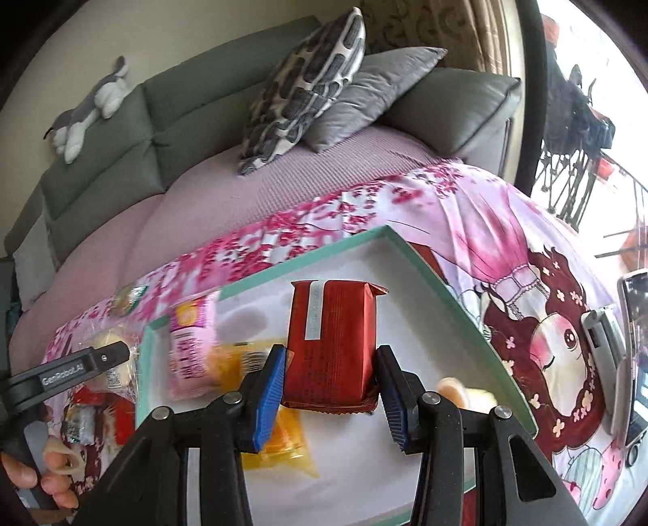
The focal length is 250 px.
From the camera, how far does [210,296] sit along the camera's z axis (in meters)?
0.214

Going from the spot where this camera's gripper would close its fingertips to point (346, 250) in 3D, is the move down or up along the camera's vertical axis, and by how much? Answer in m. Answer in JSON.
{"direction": "up", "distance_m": 0.071}

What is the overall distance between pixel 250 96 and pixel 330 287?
2.933 ft

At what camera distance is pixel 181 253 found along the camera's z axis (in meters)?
0.363

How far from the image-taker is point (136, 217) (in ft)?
2.046

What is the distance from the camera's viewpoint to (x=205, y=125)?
26.14 inches

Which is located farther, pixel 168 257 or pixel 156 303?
pixel 168 257

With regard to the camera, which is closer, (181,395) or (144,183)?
(181,395)

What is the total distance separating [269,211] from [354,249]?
185 mm

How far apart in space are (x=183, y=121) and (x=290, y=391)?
0.994 metres

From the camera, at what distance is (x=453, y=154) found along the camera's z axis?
1.269ft

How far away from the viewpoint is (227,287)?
0.231 m

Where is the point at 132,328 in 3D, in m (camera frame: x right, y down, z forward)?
(-0.276, 0.061, 0.267)

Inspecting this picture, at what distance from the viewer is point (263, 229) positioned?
1.100ft

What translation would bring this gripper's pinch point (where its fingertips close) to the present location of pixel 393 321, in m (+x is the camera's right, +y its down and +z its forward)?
(0.054, -0.006, 0.074)

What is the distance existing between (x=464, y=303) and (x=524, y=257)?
0.104m

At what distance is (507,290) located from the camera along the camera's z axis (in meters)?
0.193

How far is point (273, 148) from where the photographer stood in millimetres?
432

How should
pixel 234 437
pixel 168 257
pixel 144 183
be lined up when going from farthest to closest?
1. pixel 144 183
2. pixel 168 257
3. pixel 234 437

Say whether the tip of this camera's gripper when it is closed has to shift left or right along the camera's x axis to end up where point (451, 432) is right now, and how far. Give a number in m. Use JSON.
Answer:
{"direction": "right", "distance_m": 0.034}

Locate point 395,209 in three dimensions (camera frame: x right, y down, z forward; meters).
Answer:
(0.086, -0.098, 0.303)

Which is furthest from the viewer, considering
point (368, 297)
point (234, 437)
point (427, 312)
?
point (427, 312)

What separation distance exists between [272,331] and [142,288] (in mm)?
260

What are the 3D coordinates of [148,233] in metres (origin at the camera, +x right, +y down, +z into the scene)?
(-0.398, -0.114, 0.437)

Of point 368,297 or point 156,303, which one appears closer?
point 368,297

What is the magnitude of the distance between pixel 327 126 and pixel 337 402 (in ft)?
1.592

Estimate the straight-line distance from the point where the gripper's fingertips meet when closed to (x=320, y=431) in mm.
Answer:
74
